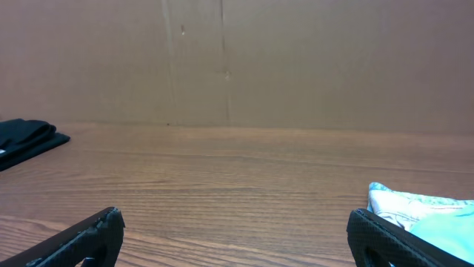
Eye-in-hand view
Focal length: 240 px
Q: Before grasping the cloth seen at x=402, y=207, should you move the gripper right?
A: Yes.
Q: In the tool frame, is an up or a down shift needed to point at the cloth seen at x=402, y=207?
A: Down.
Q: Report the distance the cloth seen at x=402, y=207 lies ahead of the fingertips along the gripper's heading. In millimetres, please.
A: Approximately 169 mm.
